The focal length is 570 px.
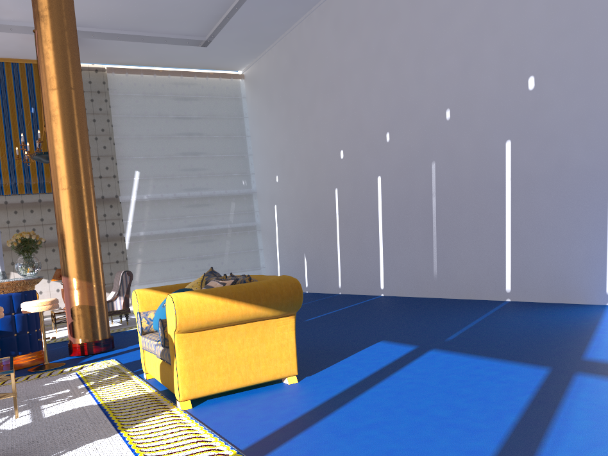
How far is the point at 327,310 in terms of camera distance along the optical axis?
910 cm

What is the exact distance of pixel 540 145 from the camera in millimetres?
6998

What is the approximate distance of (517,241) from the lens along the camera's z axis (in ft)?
24.4

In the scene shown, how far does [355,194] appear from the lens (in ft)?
35.6

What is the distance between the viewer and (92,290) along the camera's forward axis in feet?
23.8

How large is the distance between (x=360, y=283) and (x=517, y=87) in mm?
4976

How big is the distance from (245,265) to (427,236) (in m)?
6.76

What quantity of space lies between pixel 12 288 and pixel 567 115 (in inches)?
269

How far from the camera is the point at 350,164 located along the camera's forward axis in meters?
10.9

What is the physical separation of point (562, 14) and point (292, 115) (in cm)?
711

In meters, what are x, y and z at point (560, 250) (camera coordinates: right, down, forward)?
(3.14, 0.27, 6.86)

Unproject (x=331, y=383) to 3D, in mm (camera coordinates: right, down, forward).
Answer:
(212, 1180, 4280)

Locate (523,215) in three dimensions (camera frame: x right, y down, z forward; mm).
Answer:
(2862, -159, 7313)

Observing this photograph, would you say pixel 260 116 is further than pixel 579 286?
Yes

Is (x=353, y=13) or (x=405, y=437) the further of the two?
(x=353, y=13)

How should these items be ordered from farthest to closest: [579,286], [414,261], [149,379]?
[414,261]
[579,286]
[149,379]

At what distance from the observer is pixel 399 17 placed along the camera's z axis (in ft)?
30.3

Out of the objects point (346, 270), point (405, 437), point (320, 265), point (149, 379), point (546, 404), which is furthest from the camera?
point (320, 265)

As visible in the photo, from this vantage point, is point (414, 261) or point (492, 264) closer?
point (492, 264)

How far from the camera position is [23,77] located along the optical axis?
12.8m

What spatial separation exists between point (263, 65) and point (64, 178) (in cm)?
782

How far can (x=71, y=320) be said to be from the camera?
7229 mm

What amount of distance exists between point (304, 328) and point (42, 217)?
8.15 meters
